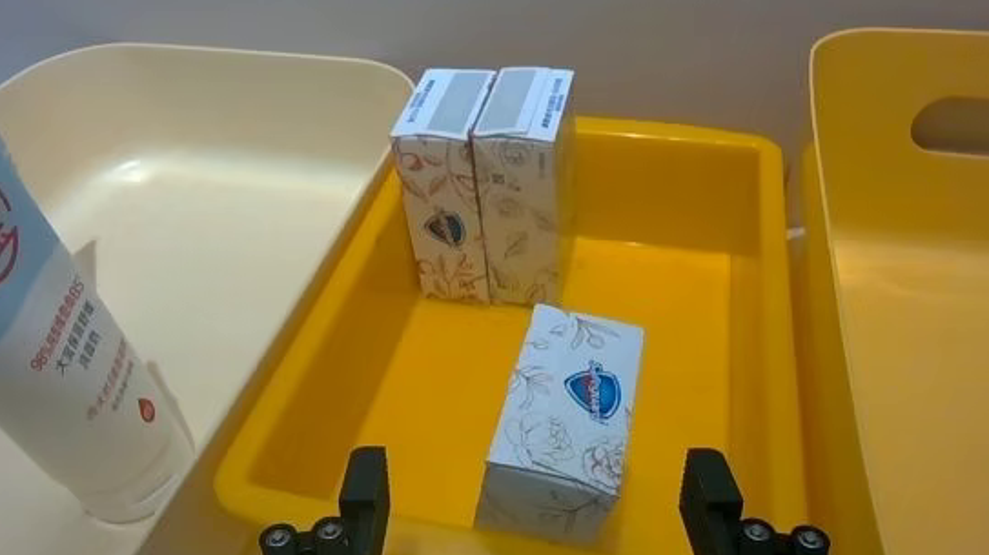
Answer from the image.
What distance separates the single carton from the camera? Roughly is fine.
8 in
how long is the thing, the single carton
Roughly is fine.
3 in
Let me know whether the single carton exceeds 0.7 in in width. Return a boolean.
True
